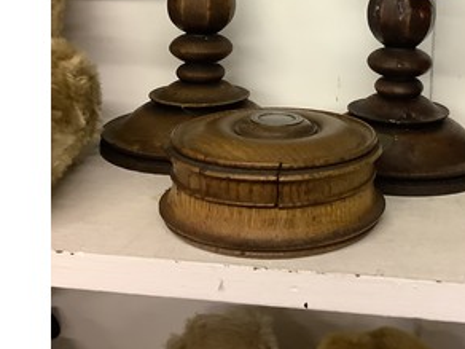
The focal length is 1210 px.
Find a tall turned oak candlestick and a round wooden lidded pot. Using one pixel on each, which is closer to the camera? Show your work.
Tall turned oak candlestick: at (405, 27), depth ≈ 95.6 cm
Round wooden lidded pot: at (273, 182), depth ≈ 79.7 cm
Depths: 79.7 < 95.6
Answer: round wooden lidded pot
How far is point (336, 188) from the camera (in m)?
0.817
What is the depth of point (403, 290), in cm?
78.9
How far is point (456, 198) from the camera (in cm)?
91.7
